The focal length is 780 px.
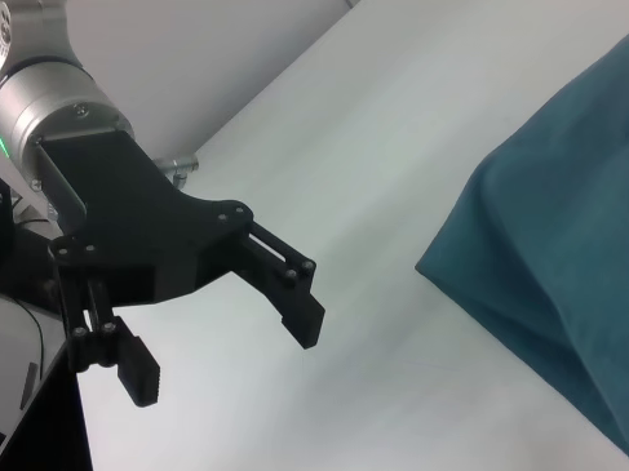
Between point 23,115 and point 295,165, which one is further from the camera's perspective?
point 295,165

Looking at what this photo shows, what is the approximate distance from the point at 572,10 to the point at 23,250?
1712mm

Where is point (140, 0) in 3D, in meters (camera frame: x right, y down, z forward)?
(-0.171, -0.231, 0.777)

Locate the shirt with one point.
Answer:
(605, 270)

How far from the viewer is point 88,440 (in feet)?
1.834

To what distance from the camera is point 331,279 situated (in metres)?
0.507

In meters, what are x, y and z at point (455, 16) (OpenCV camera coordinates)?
(0.117, -0.183, 0.662)

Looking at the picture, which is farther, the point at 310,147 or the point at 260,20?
the point at 260,20

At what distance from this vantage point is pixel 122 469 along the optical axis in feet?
1.663

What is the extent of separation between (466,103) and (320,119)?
168 mm

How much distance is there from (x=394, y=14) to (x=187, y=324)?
359 millimetres

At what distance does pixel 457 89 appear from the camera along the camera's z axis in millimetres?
576

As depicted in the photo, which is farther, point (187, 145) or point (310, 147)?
point (187, 145)

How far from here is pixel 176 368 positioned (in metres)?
0.550

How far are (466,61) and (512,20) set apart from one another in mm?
45

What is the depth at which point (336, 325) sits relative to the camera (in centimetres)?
47.0

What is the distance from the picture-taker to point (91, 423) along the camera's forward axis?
573mm

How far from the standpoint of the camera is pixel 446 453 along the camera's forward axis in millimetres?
354
